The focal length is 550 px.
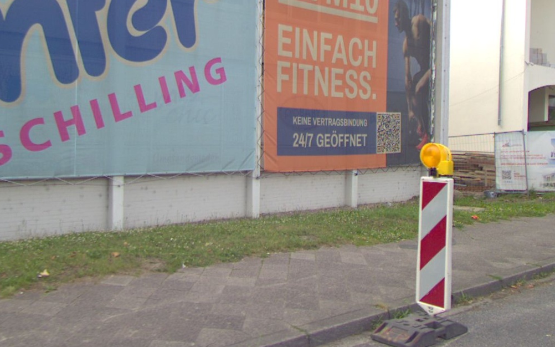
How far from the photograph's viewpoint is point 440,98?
18525mm

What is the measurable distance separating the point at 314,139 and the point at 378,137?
267 cm

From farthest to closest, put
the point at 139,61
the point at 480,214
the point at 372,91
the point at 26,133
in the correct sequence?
the point at 372,91 > the point at 139,61 > the point at 480,214 > the point at 26,133

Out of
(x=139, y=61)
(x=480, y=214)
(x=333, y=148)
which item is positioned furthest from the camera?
(x=333, y=148)

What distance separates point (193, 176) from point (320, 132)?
4094 mm

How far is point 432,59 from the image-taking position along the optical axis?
1848 centimetres

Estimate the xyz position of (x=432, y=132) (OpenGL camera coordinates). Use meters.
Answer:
(5.08, 1.32, -18.61)

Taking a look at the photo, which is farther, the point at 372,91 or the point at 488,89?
the point at 488,89

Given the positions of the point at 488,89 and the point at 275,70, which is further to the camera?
the point at 488,89

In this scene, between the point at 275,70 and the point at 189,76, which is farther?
the point at 275,70

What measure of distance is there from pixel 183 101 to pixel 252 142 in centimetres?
221

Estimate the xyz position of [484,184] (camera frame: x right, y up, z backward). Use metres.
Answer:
(6.89, -0.33, -19.13)

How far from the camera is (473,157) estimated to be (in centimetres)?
2294

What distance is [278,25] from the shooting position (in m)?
13.8

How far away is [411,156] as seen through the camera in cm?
1794

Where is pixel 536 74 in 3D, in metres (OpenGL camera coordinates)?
(10.54, 3.94, -23.30)

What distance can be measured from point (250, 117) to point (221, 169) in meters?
1.48

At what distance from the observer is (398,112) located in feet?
56.9

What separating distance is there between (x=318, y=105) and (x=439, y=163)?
5.81m

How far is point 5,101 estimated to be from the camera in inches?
375

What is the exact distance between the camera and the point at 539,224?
33.1 ft

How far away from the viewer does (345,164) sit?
52.0 feet

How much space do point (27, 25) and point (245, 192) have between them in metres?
6.40
